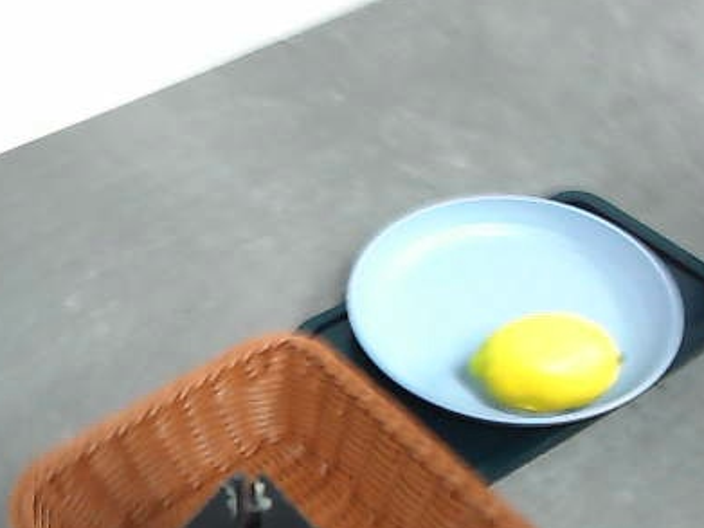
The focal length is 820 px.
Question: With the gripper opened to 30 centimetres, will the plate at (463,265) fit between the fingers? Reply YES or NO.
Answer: YES

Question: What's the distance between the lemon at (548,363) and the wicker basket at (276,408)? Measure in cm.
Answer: 16 centimetres

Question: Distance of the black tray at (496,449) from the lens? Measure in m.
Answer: 0.47 metres

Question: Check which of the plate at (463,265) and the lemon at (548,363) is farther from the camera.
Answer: the plate

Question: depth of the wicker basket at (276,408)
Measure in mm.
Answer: 486 millimetres

